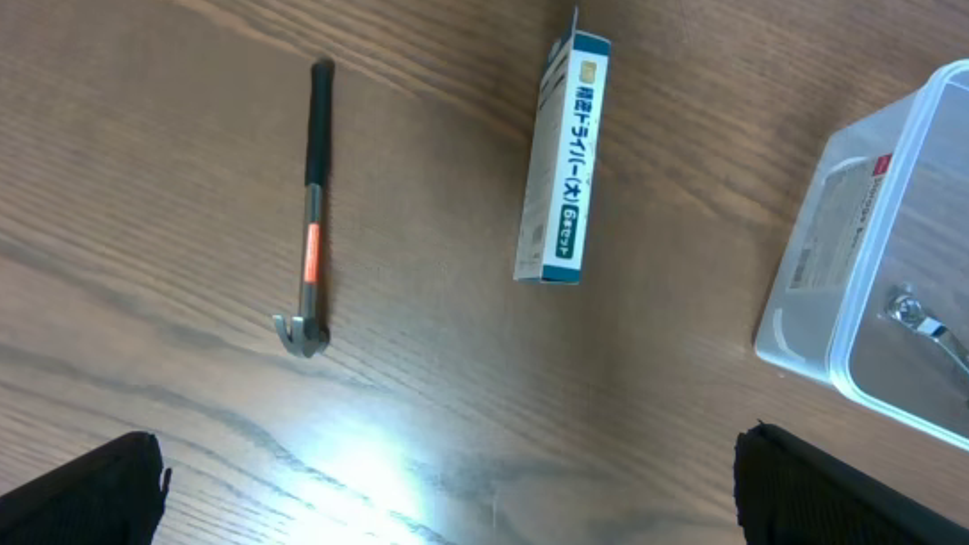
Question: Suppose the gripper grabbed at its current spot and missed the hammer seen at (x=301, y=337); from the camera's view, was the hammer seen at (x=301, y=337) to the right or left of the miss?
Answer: left

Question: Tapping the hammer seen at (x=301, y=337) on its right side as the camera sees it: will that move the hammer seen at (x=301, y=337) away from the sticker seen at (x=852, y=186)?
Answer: yes

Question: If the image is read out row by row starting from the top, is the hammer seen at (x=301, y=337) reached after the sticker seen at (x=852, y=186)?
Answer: yes

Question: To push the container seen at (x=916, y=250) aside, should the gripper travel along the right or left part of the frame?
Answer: right

